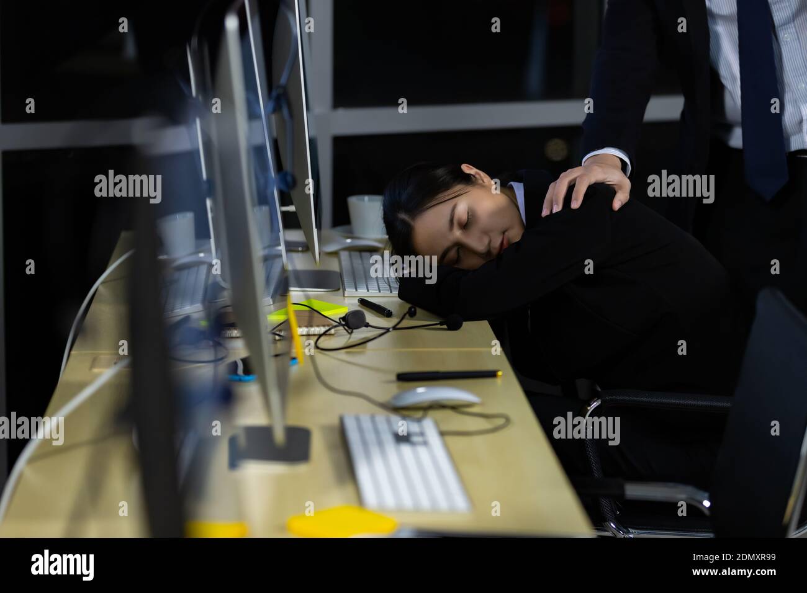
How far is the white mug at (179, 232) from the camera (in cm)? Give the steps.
Opposite edges: (177, 212), (177, 259)
Real size ~ 11.2 cm
Size in the image = 259 - 212 = 47 px
Focal length ~ 820 px
Distance = focal length * real size / size in the image = 820 * 11.2 / 47 = 195.4 cm
